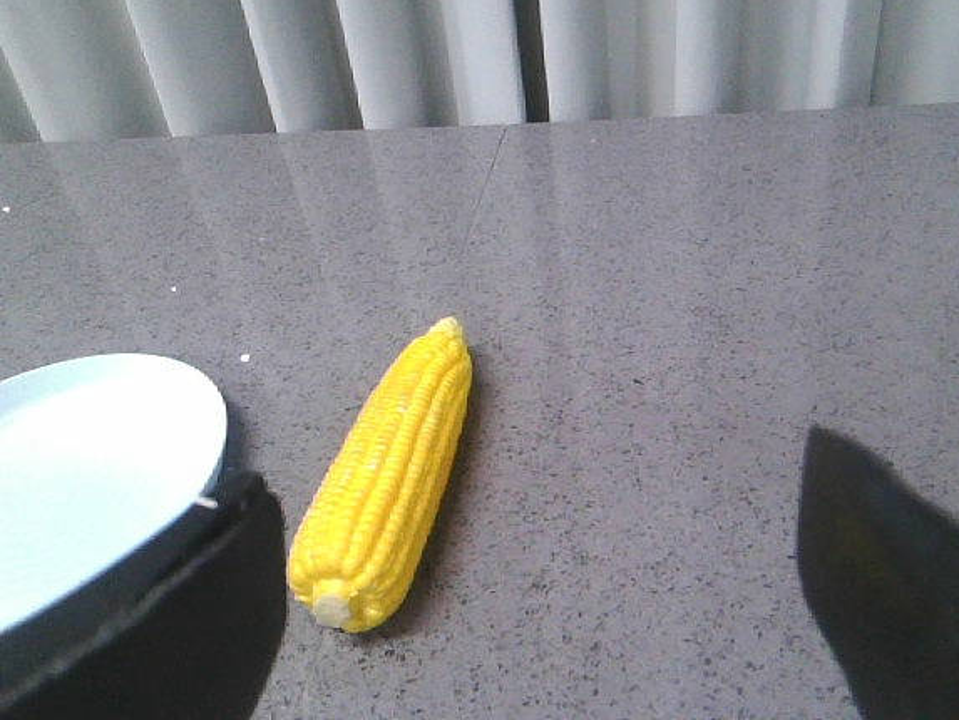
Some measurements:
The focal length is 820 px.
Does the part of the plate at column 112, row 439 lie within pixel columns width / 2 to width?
no

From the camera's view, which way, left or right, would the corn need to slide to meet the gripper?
right

